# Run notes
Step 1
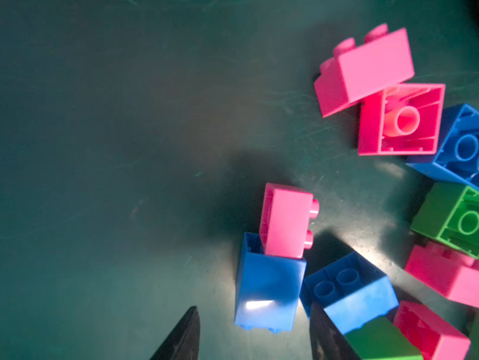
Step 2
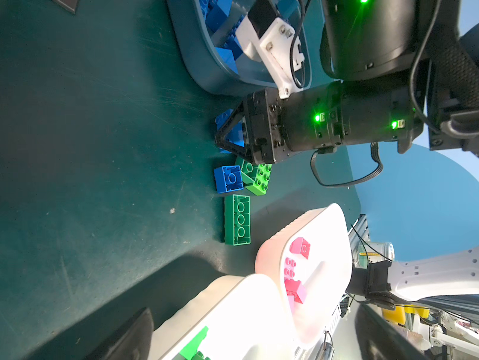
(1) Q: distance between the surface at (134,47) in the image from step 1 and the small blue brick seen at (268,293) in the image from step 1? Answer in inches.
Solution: 5.6 inches
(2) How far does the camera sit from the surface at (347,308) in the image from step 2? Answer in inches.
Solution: 20.3 inches
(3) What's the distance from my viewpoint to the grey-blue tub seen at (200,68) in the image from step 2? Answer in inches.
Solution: 9.7 inches
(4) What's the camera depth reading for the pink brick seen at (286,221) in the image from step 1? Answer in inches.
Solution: 3.9 inches
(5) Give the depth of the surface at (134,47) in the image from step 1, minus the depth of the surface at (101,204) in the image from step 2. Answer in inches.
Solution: -2.9 inches
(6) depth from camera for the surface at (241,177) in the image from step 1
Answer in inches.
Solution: 4.9 inches
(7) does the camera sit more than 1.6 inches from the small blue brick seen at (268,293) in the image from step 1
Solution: yes
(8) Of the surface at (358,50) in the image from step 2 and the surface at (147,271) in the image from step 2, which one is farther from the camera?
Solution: the surface at (147,271) in the image from step 2
